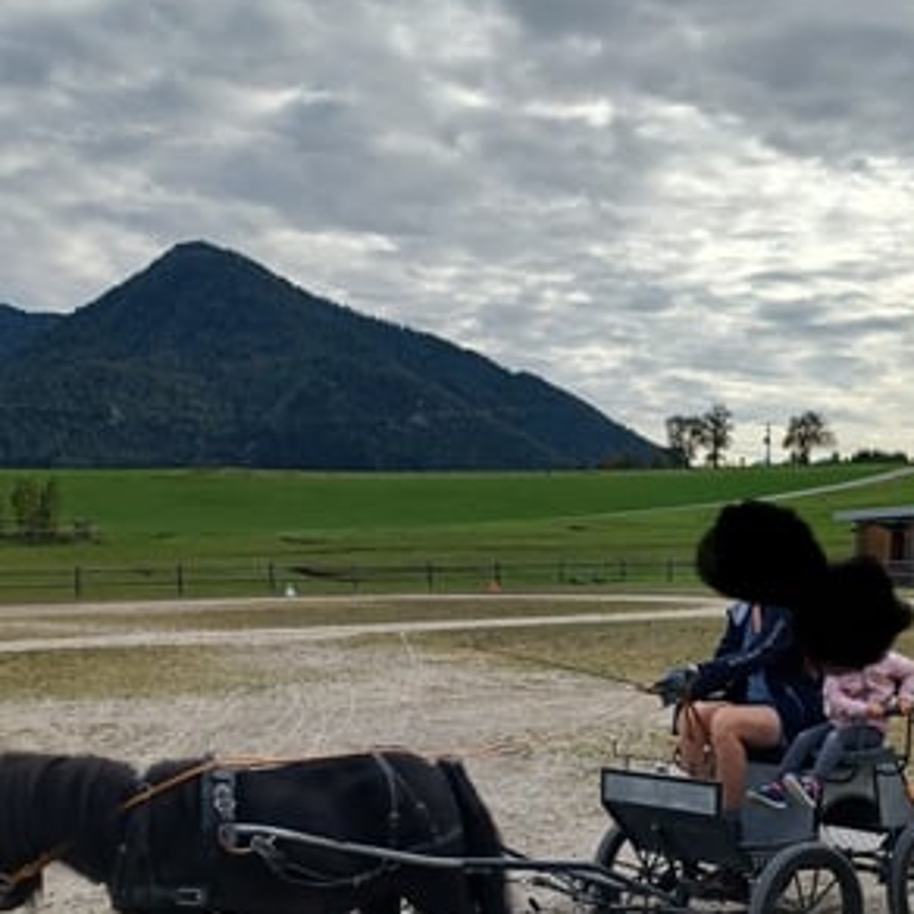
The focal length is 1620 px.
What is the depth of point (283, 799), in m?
4.996
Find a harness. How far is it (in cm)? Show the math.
Position in the image: (280, 846)
Edge pixels: (114, 865), (461, 824)
Span in the image = √((461 − 114)² + (865 − 824)²) = 349 px
Actual span ≈ 106.7 cm
Distance from the camera = focal length × actual span ÷ span in the image = 1620 × 106.7 ÷ 349 = 495.3 cm
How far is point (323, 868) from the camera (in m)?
5.015
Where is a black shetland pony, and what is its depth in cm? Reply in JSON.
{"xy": [258, 868], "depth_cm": 497.3}
